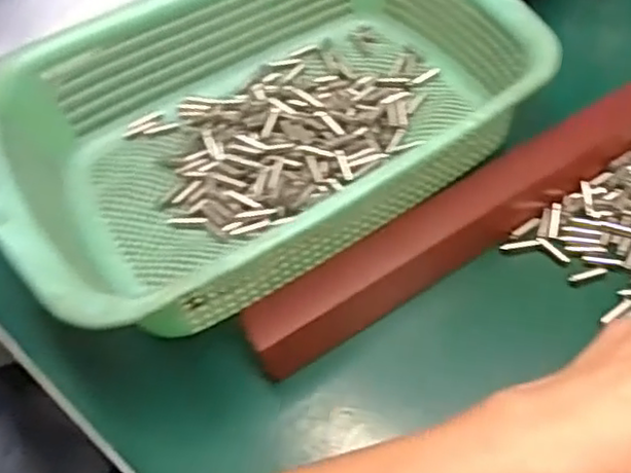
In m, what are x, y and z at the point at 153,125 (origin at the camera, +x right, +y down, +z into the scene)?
(-0.103, -0.076, 0.472)

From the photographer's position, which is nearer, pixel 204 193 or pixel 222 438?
pixel 222 438

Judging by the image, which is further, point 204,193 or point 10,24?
point 10,24

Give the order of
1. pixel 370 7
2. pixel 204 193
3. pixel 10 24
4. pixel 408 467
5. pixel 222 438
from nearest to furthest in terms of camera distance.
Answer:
pixel 408 467, pixel 222 438, pixel 204 193, pixel 370 7, pixel 10 24

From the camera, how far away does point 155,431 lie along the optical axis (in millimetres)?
366

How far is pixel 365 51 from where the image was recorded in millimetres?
479

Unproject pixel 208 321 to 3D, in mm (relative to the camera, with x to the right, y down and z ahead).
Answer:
(-50, 40, 362)

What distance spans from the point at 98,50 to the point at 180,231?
0.420 ft

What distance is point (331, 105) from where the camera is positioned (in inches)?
17.66

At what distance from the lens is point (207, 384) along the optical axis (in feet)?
1.211

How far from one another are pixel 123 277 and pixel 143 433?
8.6cm

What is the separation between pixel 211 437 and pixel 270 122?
191 millimetres

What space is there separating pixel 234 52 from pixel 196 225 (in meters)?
0.140

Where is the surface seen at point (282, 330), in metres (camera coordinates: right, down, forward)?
(-0.013, 0.043, 0.336)

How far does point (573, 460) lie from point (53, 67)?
36.3 cm

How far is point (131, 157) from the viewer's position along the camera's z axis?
0.459 meters

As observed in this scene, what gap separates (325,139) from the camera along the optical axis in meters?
0.433

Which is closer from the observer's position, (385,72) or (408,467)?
(408,467)

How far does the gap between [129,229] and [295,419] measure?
15.2 cm

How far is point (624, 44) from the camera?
21.64 inches

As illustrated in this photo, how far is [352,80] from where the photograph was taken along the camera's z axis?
463 mm

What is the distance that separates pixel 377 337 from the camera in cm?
37.2

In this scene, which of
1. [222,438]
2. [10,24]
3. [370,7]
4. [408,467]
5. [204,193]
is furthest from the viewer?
[10,24]
